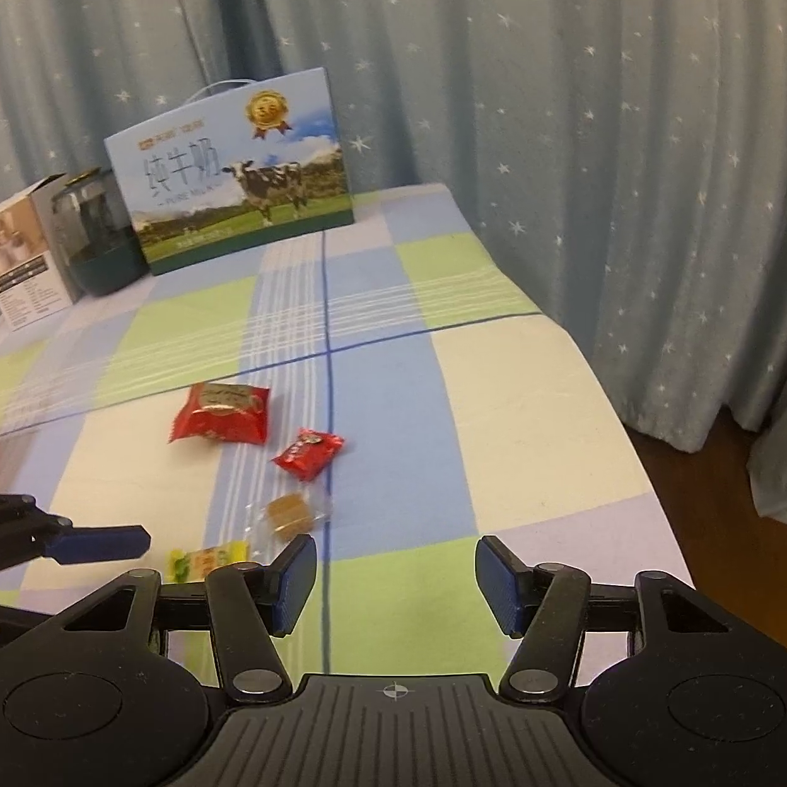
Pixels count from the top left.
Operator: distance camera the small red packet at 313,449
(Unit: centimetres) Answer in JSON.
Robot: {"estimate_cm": 26.5}
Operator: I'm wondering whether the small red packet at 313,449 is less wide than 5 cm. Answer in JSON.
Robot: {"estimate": true}
